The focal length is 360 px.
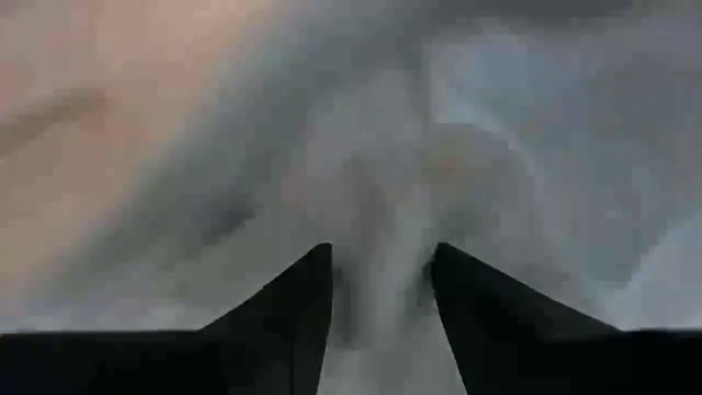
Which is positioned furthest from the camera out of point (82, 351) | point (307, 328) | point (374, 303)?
point (374, 303)

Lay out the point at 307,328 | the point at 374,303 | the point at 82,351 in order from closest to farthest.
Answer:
the point at 82,351 → the point at 307,328 → the point at 374,303

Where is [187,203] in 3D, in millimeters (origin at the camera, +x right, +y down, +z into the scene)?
(-57, 1, 120)

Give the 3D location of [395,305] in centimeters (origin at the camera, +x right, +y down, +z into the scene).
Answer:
(1.3, 3.3, 11.1)

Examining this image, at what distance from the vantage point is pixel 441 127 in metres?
0.119

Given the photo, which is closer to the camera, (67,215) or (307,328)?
(307,328)

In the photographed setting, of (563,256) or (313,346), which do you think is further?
(563,256)

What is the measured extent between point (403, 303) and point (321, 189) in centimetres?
4.5

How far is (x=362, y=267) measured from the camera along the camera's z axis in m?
0.112

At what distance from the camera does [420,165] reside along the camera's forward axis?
11.6cm

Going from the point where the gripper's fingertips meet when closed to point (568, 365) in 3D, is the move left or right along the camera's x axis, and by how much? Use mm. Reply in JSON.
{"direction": "right", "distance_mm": 20}

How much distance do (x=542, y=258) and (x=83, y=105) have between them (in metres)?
0.173

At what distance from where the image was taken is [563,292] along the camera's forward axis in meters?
0.116

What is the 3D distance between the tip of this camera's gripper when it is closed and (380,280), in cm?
0.7

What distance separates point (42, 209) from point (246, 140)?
2.99 inches

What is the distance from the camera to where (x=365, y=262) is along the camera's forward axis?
0.112m

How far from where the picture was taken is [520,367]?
0.061 m

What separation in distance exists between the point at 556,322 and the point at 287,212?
0.081 m

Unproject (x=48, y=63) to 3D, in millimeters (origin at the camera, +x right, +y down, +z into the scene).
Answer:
(-115, -51, 132)

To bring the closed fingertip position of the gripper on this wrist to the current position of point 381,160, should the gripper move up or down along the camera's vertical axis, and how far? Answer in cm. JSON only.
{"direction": "up", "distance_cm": 3.2}

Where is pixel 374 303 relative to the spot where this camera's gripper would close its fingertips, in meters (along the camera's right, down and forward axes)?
(-0.004, 0.013, 0.001)

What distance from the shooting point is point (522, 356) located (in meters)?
0.060

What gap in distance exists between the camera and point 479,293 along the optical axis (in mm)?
75

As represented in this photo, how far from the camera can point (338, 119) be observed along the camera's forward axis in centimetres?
12.0

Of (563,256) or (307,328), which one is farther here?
(563,256)

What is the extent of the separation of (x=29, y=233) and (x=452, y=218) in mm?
143

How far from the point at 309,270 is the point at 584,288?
3.74 inches
